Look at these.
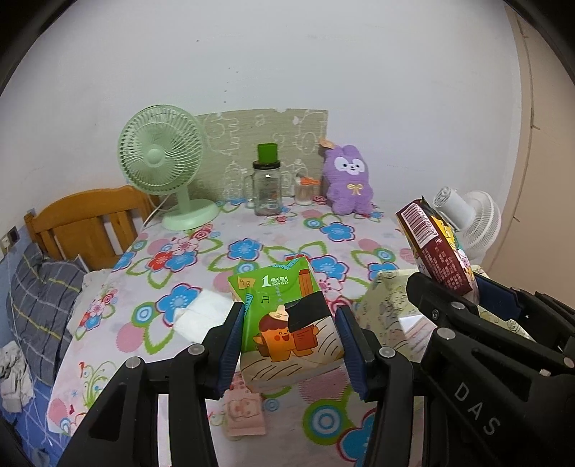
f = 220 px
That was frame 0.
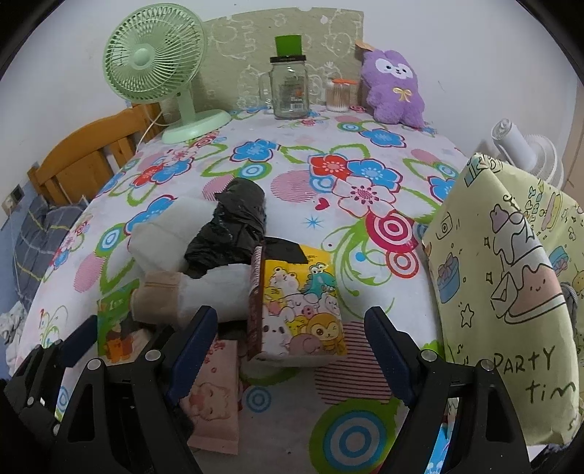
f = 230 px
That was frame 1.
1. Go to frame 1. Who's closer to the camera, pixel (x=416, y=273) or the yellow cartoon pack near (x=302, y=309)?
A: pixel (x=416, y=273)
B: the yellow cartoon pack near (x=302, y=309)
B
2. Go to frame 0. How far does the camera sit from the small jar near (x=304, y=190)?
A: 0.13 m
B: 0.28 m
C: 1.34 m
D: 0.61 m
D
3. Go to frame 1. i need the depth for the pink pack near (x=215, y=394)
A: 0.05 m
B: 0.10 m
B
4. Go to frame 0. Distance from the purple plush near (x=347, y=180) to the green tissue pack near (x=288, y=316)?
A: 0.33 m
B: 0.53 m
B
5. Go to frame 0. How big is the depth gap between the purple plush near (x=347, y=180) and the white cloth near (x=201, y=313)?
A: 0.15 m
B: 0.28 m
B
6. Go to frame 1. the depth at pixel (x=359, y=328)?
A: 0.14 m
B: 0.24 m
A
